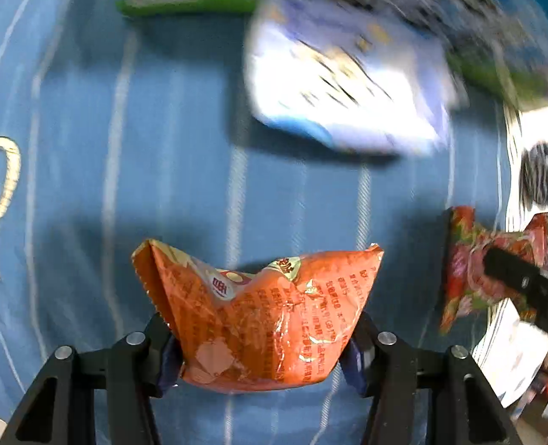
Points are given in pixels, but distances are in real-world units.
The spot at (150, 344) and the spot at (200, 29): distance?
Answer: 136 millimeters
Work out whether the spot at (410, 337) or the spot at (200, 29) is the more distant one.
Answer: the spot at (410, 337)
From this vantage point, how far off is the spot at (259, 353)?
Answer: 68 millimeters
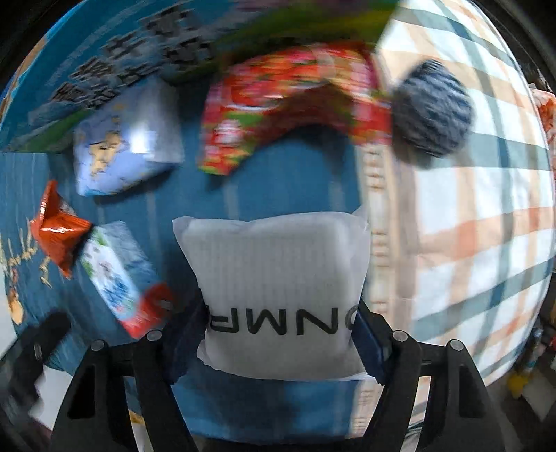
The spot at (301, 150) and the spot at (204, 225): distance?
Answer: 82 millimeters
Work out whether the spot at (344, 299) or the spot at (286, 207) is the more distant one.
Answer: the spot at (286, 207)
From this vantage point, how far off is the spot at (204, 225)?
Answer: 97 millimeters
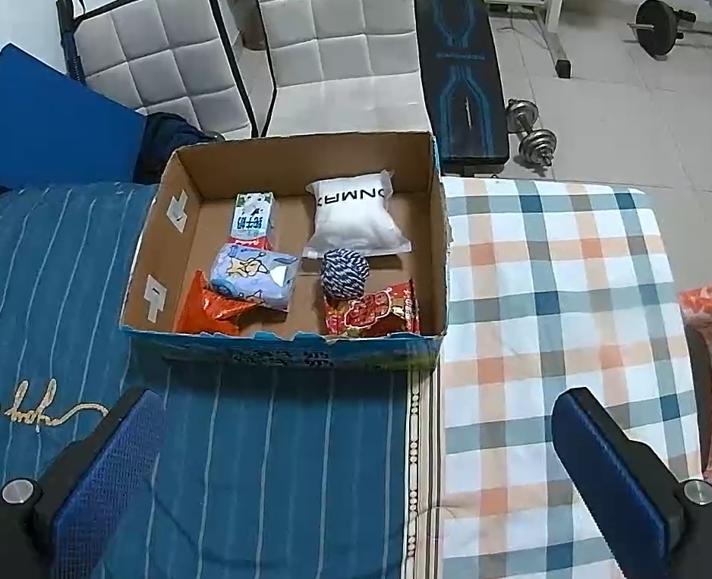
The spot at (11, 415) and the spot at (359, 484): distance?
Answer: 499 millimeters
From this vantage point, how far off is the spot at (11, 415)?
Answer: 520 millimeters
